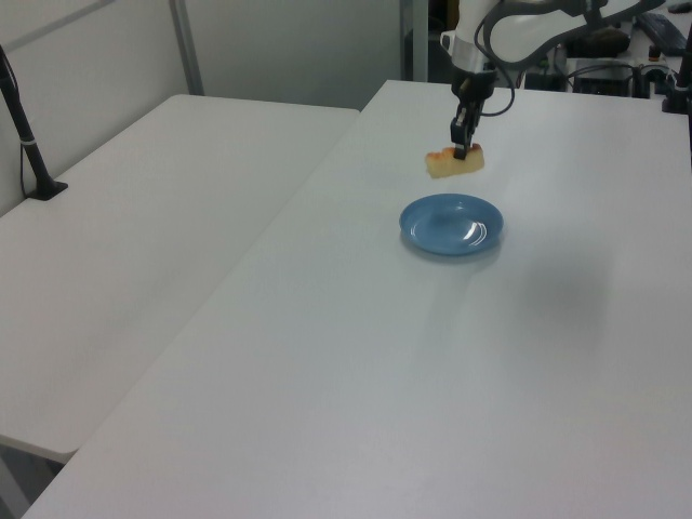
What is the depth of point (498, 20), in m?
0.948
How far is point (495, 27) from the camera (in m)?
0.952
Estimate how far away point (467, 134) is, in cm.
119.7
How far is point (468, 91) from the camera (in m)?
1.130
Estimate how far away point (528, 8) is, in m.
0.927
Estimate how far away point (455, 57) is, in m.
1.108
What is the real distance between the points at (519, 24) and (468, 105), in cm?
22.6
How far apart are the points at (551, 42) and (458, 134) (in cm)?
26.5
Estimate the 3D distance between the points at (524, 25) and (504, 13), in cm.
3.6
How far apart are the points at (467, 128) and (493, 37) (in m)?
0.247
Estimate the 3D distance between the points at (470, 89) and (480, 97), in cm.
2.5
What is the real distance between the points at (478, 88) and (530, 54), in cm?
17.7
